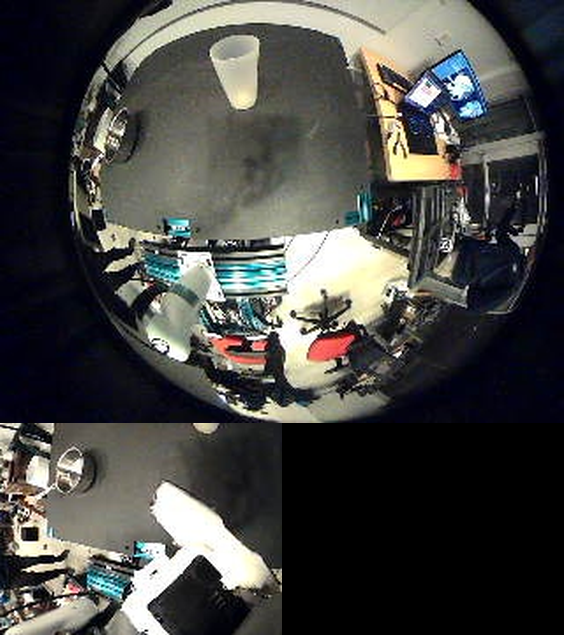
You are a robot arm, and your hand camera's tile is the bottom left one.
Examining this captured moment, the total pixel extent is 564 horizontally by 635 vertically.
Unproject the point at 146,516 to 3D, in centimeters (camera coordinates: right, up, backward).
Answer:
(1.8, 3.6, -38.7)

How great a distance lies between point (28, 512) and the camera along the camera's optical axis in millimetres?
2187

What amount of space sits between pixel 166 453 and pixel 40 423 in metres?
1.12

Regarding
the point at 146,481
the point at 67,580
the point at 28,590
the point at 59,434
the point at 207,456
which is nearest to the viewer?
the point at 207,456

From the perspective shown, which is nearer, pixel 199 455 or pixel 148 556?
pixel 199 455

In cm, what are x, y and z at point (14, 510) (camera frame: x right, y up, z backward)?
(-311.3, 37.2, -233.0)

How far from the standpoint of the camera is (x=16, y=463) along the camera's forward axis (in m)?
0.81

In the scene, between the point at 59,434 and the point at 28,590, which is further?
the point at 28,590

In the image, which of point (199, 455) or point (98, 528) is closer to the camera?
point (199, 455)

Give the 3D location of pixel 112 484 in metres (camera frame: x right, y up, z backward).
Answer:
(-0.091, 0.150, -0.431)

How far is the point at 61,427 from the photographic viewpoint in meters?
0.56

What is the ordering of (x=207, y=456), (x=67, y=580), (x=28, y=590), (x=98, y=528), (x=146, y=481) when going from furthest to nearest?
(x=28, y=590)
(x=67, y=580)
(x=98, y=528)
(x=146, y=481)
(x=207, y=456)

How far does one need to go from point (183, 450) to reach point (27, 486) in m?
1.47

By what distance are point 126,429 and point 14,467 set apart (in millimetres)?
1259

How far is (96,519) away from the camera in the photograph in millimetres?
466

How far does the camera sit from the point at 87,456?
412mm

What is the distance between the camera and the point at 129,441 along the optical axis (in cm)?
39.1

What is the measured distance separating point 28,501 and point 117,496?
209.5 centimetres

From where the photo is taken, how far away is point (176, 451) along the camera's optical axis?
33.6 centimetres

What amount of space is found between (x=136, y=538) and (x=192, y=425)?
1.175 feet

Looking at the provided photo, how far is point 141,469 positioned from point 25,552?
11.784 feet

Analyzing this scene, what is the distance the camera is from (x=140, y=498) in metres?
0.39

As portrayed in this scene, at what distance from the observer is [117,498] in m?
0.43
